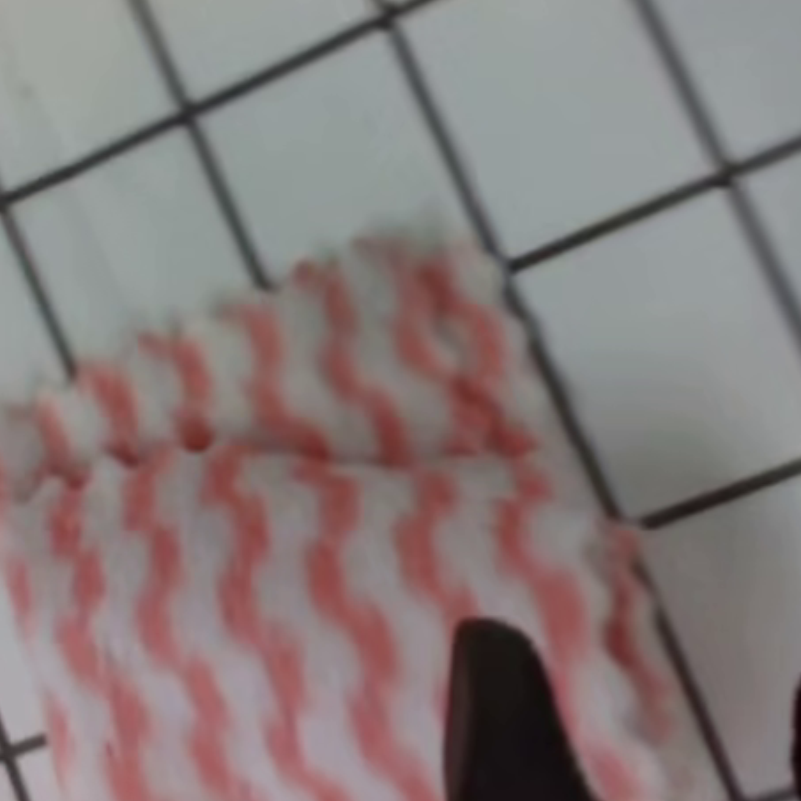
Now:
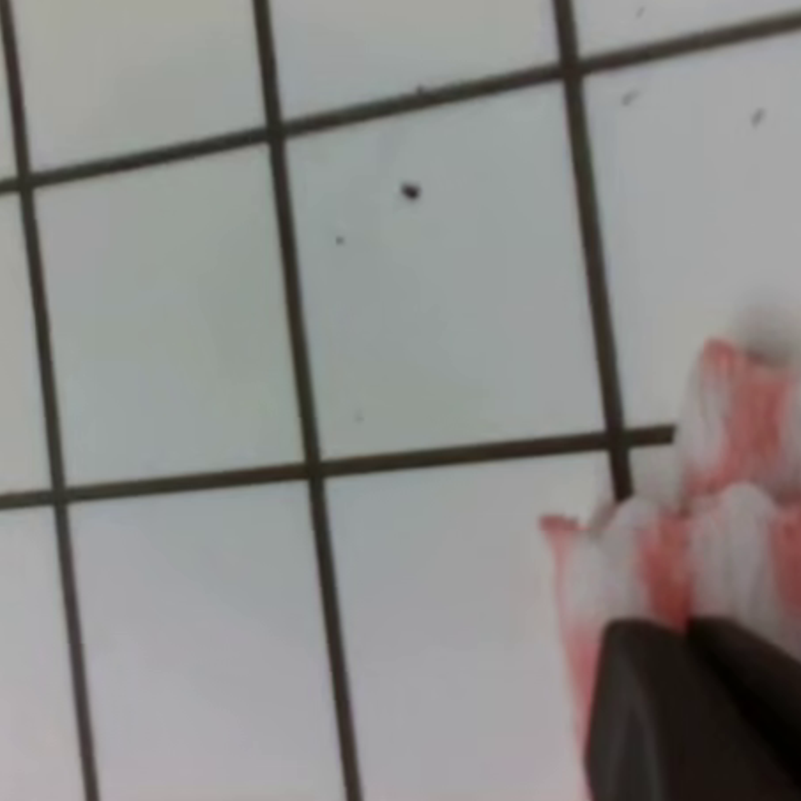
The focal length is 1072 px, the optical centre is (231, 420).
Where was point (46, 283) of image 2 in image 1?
out of view
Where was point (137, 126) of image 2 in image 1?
out of view
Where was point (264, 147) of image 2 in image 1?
out of view
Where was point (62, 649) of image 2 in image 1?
out of view
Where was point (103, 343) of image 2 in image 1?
out of view
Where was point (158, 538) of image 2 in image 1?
out of view
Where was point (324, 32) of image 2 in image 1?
out of view
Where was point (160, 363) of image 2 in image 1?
out of view
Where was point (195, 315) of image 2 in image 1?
out of view
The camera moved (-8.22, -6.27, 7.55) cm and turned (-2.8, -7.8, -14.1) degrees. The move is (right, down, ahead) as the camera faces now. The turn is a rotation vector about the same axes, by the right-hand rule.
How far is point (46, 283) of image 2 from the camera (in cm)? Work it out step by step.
In image 1: out of view, so can't triangulate
Depth by eye ~ 16.7 cm
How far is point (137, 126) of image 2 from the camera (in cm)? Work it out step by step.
In image 1: out of view, so can't triangulate
Depth by eye ~ 16.2 cm
